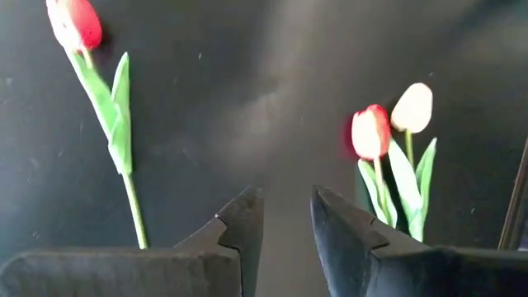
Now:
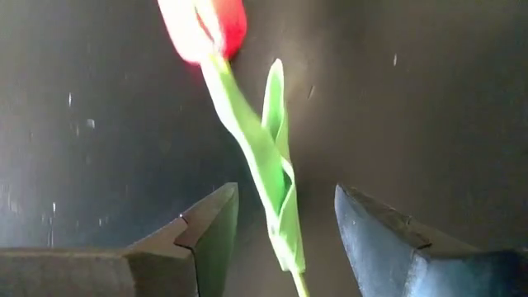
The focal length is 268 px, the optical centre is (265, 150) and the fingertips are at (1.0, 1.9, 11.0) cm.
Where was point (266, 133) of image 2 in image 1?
[106, 90]
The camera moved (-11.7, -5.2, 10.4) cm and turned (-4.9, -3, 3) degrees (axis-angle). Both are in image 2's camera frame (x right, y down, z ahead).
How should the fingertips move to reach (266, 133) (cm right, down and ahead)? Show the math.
In image 1: (106, 90)
Lens distortion: small
Corrected for the turn = (106, 90) rotated by (4.9, 3, -3) degrees = (118, 76)
Parallax in x = 118 − 266 = -148 px
Pixels from centre = 118 − 265 = -147 px
Depth = (focal length × move right − pixels from centre × move ahead) ÷ parallax = (268 × (-11.7) − (-147) × 10.4) ÷ (-148) = (-3135.6 − (-1528.8)) ÷ (-148) = -1606.8 ÷ (-148) = 10.9 cm
Right of the camera = (x − centre x) × depth ÷ focal length = (266 − 265) × 10.9 ÷ 268 = 0.0 cm
Down from the camera = (y − centre y) × depth ÷ focal length = (133 − 150) × 10.9 ÷ 268 = -0.7 cm
From the fingertips = (right, down, depth) − fingertips = (0.0, -0.7, 10.9) − (1.0, 1.9, 11.0) = (-1.0, -2.6, -0.1) cm
Between the fingers? no
